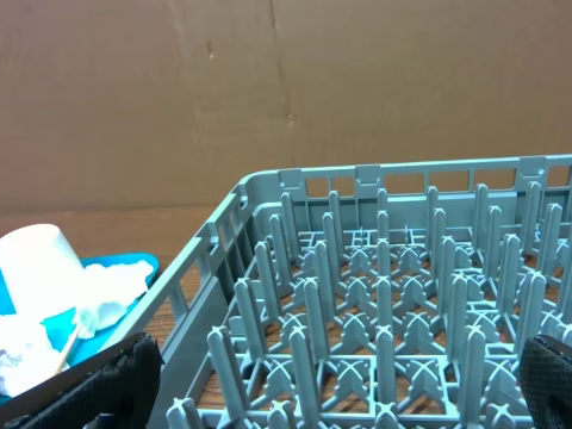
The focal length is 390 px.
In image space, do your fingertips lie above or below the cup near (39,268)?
below

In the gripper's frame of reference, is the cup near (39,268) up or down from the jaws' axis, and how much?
down by 14.5 cm

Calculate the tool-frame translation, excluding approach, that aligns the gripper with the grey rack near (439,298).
right by 8.9 cm; down by 14.7 cm

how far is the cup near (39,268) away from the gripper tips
roughly 43.1 cm

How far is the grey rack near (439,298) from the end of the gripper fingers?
roughly 27.8 cm

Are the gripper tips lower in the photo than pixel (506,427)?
no

